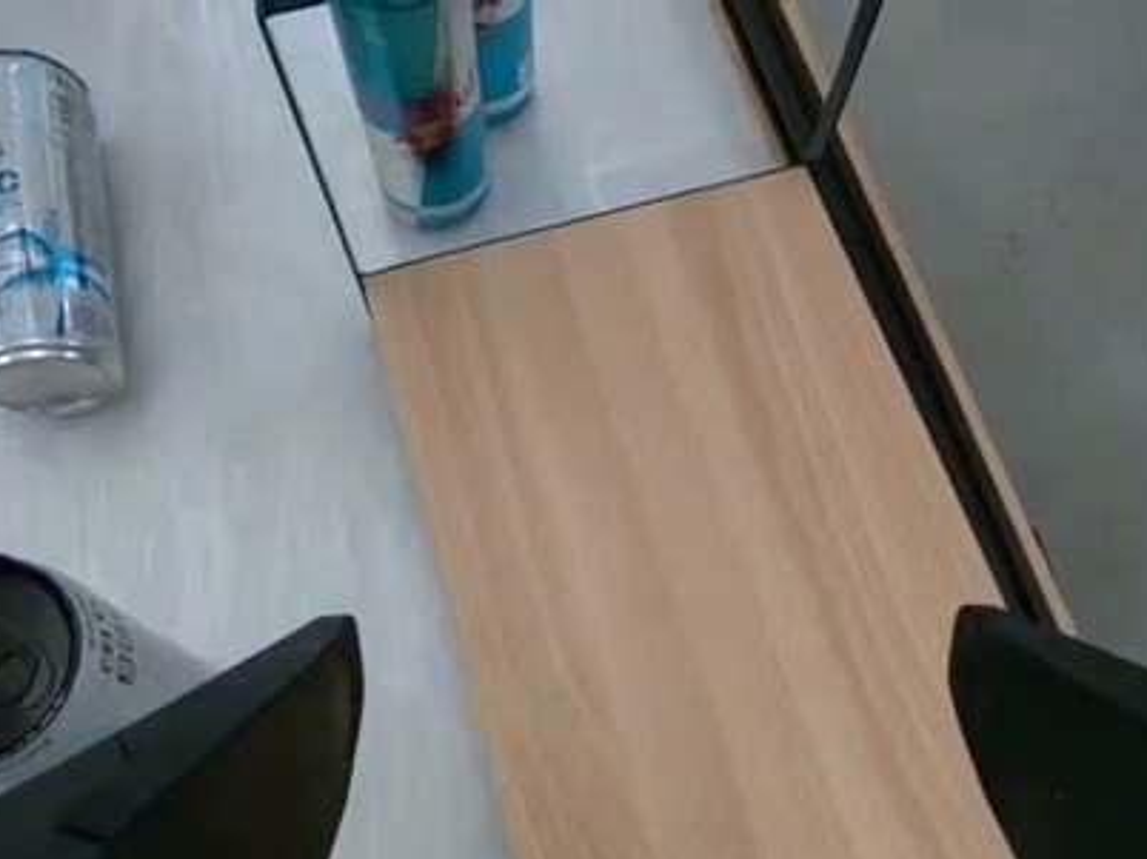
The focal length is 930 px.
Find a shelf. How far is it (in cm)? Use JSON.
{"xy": [714, 572], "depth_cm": 34.2}
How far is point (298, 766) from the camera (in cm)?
8.6
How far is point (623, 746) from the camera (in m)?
0.323
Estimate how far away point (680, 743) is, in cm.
32.3
